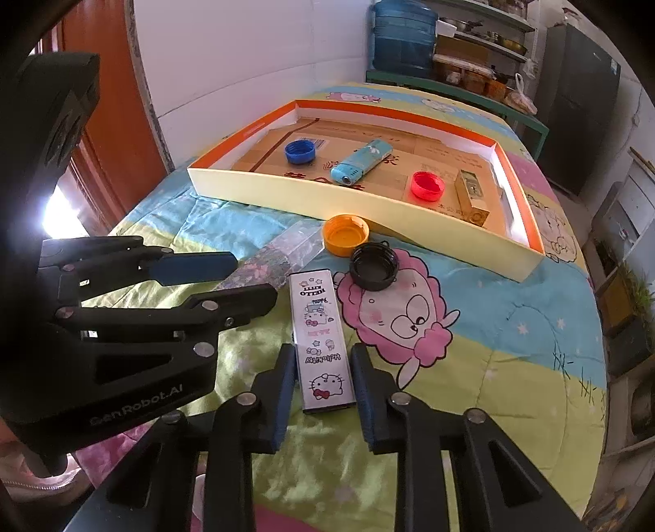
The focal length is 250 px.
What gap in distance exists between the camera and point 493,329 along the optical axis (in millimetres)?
131

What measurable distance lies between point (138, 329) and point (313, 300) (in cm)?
8.9

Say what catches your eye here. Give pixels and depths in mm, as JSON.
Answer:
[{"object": "Hello Kitty box", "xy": [321, 340], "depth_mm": 122}]

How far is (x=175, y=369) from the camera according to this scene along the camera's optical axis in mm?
60

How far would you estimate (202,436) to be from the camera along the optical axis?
6.2 centimetres

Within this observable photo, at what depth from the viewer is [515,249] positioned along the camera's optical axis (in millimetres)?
132

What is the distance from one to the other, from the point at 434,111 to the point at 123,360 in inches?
23.30

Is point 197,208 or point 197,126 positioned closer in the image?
point 197,208

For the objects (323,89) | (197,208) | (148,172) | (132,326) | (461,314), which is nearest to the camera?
(132,326)

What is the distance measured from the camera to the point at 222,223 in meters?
0.18

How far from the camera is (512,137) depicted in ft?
1.22

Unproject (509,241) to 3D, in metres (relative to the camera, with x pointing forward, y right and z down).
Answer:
(0.130, 0.120, -0.029)

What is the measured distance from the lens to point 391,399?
0.258 feet

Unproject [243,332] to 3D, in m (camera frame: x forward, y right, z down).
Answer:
(0.133, -0.046, 0.026)

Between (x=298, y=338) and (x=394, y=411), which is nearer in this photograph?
(x=394, y=411)

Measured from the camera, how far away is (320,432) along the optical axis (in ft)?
0.34

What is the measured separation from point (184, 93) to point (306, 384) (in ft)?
1.16

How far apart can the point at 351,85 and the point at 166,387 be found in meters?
0.77
